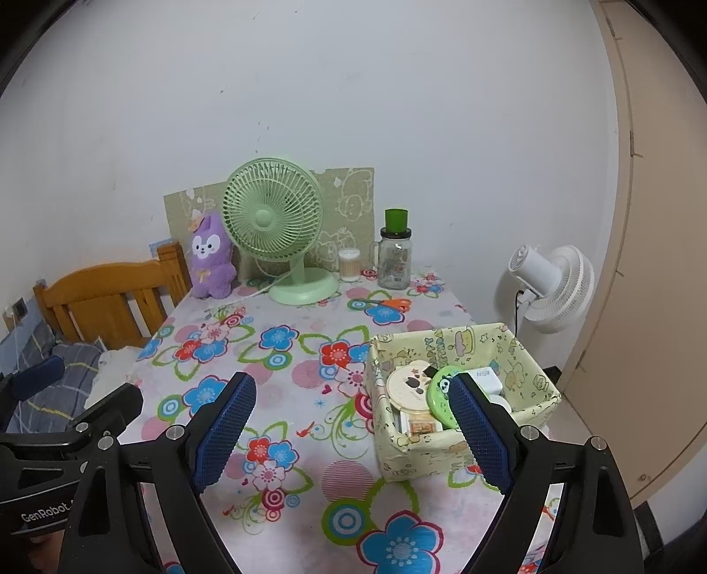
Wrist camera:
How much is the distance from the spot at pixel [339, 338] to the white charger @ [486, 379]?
about 0.262 meters
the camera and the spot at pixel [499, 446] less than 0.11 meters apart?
yes
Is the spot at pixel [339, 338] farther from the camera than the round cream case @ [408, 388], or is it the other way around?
the spot at pixel [339, 338]
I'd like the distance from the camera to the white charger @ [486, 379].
about 0.331 meters
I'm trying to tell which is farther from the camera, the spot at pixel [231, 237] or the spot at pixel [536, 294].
the spot at pixel [536, 294]
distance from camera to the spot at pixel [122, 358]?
about 0.510 meters
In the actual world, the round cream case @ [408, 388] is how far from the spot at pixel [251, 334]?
about 0.338 meters
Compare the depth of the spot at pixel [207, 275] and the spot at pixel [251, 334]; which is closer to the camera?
the spot at pixel [251, 334]
